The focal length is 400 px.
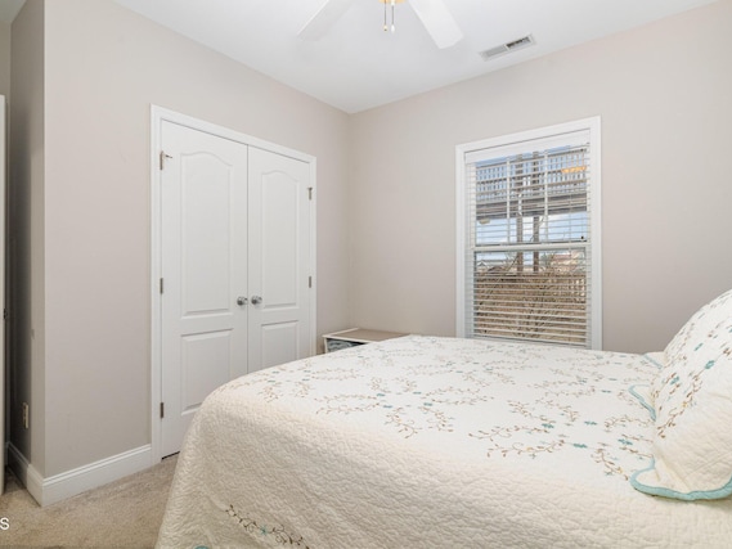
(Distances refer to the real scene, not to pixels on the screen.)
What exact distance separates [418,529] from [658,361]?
4.75 ft

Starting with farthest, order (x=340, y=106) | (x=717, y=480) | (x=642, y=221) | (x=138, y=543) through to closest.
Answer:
(x=340, y=106) > (x=642, y=221) > (x=138, y=543) > (x=717, y=480)

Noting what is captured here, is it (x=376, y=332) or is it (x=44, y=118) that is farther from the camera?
(x=376, y=332)

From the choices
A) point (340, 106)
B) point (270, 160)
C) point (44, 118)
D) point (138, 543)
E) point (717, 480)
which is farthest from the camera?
point (340, 106)

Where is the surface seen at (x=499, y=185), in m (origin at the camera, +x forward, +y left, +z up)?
(3.03, -1.02, 0.68)

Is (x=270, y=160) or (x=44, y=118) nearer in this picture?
(x=44, y=118)

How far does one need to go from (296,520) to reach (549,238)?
2473 mm

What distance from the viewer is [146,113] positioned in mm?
2390

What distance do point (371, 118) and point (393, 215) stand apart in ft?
3.11

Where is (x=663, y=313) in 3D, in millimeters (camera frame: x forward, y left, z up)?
(2356, -1788, -232)

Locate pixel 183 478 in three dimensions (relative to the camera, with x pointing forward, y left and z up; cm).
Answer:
(134, 60, -67)

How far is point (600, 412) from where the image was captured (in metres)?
1.16

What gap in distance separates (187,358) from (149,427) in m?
0.44

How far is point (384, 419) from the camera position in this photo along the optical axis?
1.12 meters

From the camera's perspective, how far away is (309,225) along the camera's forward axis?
3423 mm

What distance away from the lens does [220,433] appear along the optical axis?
4.30 ft

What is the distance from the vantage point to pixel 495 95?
2.98 m

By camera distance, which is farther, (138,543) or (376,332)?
(376,332)

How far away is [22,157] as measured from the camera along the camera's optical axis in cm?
227

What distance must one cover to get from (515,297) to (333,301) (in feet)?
5.18

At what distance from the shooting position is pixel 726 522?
676 millimetres

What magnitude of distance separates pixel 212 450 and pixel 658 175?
276 cm

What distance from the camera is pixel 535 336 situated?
2.87 meters
